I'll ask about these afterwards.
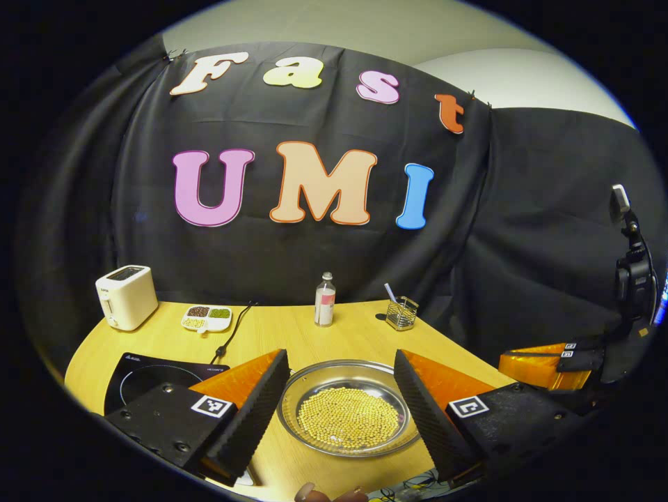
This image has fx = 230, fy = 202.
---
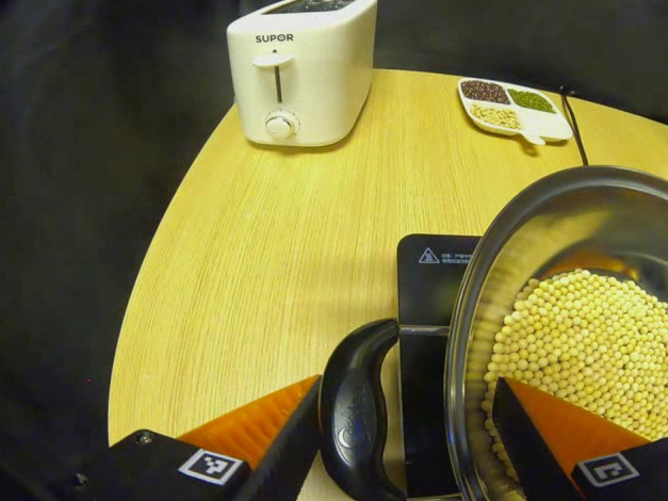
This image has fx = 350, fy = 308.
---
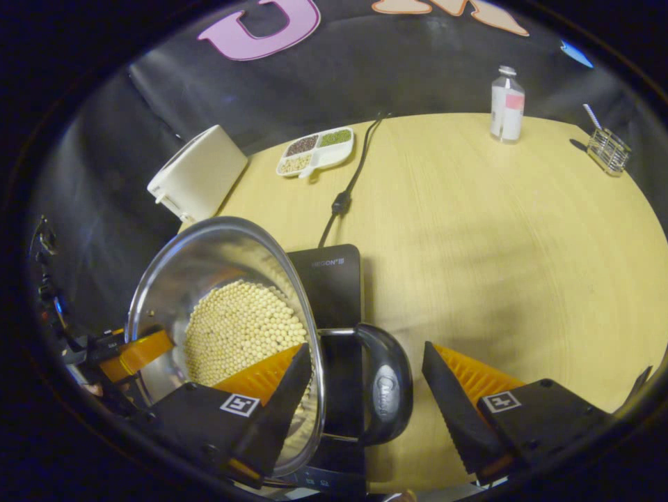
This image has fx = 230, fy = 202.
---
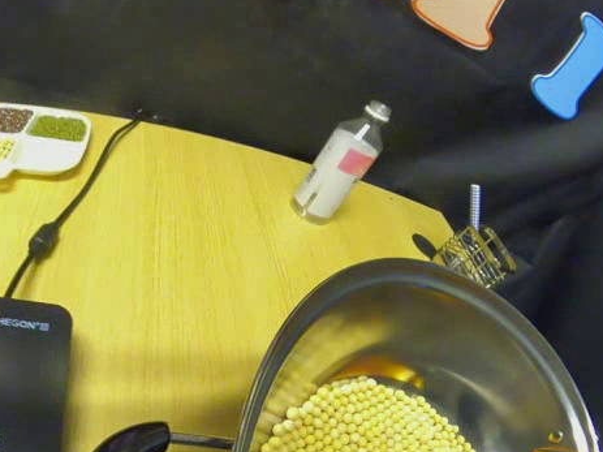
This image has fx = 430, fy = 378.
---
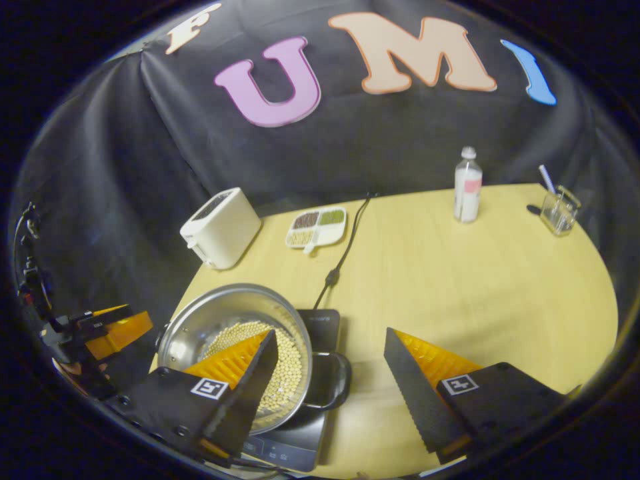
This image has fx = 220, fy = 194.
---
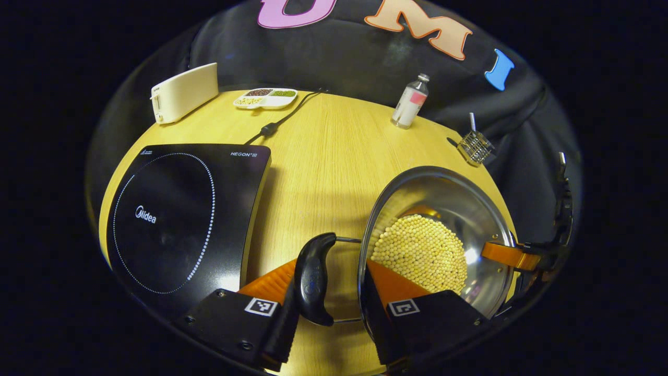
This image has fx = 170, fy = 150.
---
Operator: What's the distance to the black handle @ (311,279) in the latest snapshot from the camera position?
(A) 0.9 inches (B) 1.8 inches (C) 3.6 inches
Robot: (C) 3.6 inches
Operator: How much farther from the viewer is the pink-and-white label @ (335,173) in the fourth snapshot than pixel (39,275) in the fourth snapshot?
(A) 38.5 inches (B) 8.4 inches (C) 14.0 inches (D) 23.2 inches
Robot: (B) 8.4 inches
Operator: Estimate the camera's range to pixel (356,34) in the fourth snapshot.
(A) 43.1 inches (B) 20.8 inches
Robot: (B) 20.8 inches
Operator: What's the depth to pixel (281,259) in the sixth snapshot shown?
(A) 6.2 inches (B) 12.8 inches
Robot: (A) 6.2 inches
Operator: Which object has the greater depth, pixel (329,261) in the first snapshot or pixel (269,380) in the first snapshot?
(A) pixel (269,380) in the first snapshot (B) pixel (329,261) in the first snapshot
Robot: (B) pixel (329,261) in the first snapshot
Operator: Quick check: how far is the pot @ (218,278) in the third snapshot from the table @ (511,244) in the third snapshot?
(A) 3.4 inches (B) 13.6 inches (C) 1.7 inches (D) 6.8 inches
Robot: (B) 13.6 inches
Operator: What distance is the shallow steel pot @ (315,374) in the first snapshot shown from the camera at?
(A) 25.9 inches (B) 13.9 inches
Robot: (B) 13.9 inches
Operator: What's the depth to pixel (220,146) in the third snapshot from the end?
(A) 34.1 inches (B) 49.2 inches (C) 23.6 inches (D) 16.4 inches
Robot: (C) 23.6 inches
